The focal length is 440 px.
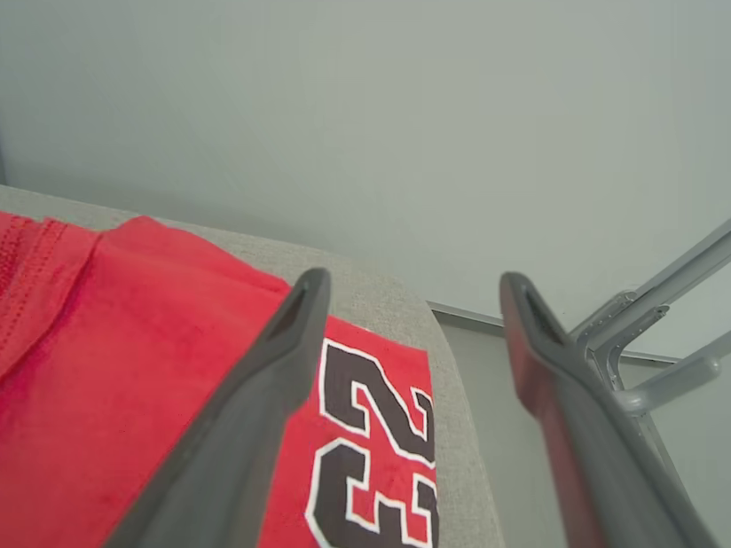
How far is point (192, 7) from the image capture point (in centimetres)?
41.3

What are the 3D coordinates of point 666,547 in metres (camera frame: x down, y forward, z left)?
(0.034, 0.049, -0.037)

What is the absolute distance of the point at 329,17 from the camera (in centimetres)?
40.3

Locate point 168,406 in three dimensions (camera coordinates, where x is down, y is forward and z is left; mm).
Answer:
(53, 185, 77)

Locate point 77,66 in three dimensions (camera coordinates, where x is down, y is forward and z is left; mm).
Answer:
(-213, 468, 292)

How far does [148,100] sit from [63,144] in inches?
5.30

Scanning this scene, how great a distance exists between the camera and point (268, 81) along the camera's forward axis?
0.46 metres

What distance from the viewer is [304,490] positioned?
0.19 m

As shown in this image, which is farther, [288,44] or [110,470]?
[288,44]

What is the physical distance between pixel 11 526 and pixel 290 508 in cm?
9.1

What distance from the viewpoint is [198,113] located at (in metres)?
0.50

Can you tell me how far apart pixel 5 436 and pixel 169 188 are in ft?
1.53

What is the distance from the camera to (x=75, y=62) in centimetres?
46.4

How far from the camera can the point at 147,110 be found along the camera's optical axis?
502 millimetres

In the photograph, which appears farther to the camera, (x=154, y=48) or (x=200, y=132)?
(x=200, y=132)

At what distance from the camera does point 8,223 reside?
17.8 centimetres

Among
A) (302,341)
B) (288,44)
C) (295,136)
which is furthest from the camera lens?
(295,136)

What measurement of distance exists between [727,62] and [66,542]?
60.6 cm

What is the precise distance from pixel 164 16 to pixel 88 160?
0.23m

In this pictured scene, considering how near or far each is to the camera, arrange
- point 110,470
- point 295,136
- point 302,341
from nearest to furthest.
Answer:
point 302,341 → point 110,470 → point 295,136

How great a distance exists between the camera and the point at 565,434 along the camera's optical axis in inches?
2.57

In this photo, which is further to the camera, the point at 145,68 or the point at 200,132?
the point at 200,132

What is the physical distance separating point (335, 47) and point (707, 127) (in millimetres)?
425
